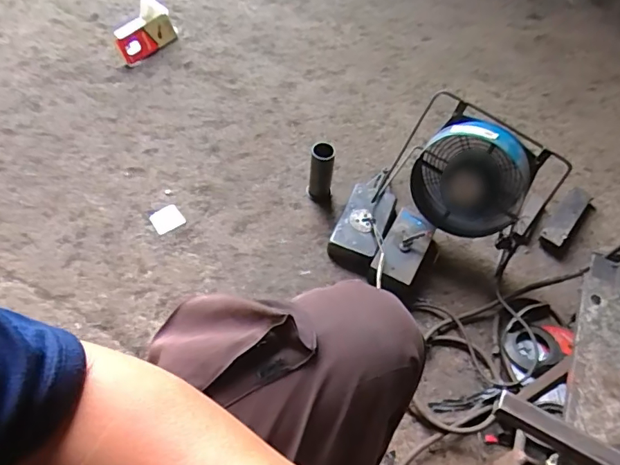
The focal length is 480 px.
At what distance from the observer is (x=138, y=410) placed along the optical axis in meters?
0.281

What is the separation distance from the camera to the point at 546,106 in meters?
1.215

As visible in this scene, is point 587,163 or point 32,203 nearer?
point 32,203

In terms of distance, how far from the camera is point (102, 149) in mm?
1061

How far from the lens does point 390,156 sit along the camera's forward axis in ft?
3.626

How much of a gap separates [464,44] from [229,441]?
4.363 feet

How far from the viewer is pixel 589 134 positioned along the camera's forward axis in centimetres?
117.1

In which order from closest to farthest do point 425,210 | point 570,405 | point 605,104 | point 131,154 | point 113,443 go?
1. point 113,443
2. point 570,405
3. point 425,210
4. point 131,154
5. point 605,104

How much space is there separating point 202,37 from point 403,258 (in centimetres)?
79.8

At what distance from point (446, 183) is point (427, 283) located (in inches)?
7.47

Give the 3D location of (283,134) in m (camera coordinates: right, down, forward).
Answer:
(-0.061, -0.226, 1.119)

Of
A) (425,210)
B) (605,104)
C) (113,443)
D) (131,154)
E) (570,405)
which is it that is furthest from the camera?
(605,104)

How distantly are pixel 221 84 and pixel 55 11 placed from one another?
1.583 feet

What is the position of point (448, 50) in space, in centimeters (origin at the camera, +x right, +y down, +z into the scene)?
(37.9, -49.6, 131.0)

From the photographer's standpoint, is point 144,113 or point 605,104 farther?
point 605,104

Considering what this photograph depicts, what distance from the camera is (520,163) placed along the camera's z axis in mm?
830

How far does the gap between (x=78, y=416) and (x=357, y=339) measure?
0.628ft

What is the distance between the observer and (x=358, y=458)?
356 mm

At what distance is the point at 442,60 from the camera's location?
1268 millimetres

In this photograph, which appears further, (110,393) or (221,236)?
(221,236)

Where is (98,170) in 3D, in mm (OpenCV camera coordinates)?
(-443, -131, 1024)

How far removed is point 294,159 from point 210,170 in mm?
186

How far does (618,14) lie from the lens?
140.1cm
